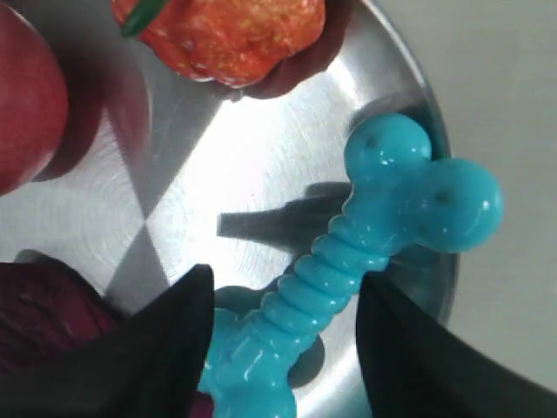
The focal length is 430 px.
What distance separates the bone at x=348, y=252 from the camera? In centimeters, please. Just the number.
14.8
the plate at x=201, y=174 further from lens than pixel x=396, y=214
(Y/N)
Y.
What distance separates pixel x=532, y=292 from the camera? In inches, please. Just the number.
7.0
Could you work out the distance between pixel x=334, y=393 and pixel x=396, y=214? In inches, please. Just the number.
3.6
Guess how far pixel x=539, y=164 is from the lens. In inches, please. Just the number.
6.9
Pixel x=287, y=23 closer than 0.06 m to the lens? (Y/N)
N.
